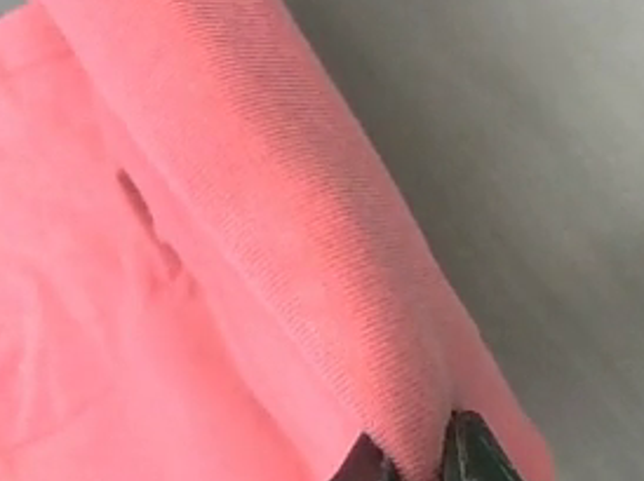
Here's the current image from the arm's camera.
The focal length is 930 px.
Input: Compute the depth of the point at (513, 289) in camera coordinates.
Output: Around 28.3 centimeters
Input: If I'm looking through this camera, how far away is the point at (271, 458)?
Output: Around 32.1 centimeters
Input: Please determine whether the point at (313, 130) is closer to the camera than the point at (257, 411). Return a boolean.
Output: True
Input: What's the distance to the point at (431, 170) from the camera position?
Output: Around 29.3 centimeters
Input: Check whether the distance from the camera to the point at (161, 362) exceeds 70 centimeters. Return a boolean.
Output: False
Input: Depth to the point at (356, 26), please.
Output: Around 30.0 centimeters
